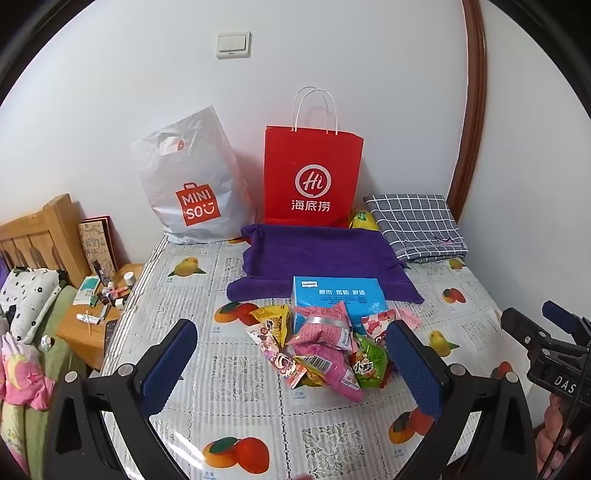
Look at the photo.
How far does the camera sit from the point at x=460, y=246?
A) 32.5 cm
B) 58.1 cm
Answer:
B
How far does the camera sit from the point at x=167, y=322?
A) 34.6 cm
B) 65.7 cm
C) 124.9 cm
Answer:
A
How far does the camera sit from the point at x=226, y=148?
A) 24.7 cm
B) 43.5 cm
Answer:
B
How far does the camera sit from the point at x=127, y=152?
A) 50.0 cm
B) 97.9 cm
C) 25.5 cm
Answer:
A
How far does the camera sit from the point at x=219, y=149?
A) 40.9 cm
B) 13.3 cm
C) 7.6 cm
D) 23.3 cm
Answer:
A
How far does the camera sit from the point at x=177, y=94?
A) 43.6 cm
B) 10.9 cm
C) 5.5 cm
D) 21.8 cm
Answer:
A
